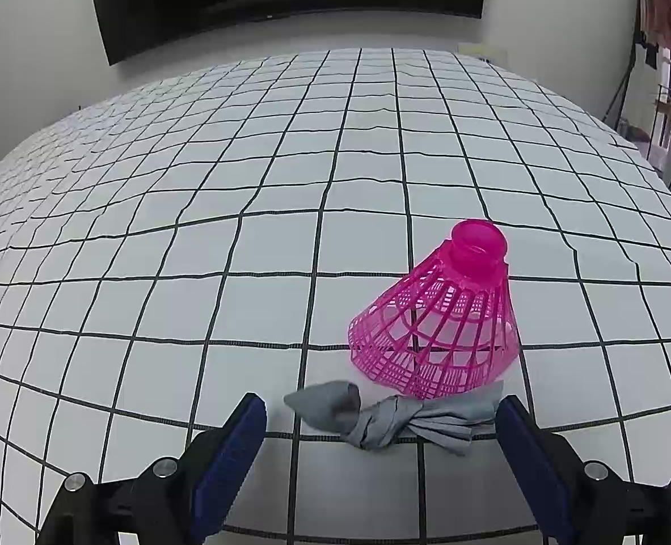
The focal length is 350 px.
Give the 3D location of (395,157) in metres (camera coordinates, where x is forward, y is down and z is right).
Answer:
(0.233, -0.082, 0.040)

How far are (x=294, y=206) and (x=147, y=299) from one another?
3.93 inches

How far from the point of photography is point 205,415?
0.129 meters

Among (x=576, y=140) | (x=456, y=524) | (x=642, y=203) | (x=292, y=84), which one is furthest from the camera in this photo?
(x=292, y=84)

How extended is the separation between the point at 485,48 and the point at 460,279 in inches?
51.67

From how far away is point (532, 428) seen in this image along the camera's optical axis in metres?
0.080

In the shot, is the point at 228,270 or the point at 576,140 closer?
the point at 228,270

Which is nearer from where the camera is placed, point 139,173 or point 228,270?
point 228,270

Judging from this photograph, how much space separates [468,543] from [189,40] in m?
1.505

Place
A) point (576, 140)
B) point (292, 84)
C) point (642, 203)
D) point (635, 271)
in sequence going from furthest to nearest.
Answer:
point (292, 84)
point (576, 140)
point (642, 203)
point (635, 271)

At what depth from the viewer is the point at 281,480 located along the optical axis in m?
0.110

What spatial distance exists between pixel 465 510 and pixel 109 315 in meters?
0.198

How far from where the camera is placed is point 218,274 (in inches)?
6.94

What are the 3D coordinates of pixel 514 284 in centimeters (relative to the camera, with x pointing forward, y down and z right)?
(15.6, 0.5, 8.8)

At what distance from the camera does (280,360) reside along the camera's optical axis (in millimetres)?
142

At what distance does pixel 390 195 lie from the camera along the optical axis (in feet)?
0.670

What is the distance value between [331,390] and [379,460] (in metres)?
0.032

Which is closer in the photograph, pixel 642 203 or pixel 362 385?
pixel 362 385

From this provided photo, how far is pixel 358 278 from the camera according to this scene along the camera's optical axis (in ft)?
0.544

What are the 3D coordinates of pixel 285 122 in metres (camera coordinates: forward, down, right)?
(0.286, -0.133, -0.047)

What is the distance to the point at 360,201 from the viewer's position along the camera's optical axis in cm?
20.3

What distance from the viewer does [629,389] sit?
0.365 feet
